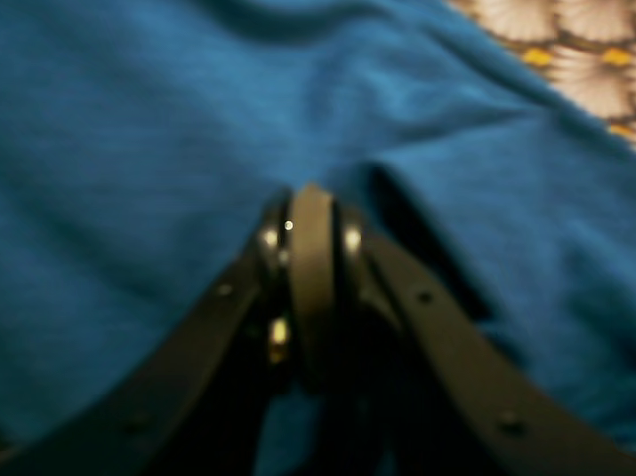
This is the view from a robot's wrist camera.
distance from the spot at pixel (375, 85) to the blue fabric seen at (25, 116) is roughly 0.099 m
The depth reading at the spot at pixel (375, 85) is 0.154 m.
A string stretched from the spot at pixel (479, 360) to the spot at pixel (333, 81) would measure 0.110 m.
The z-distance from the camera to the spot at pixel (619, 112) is 0.165 m.
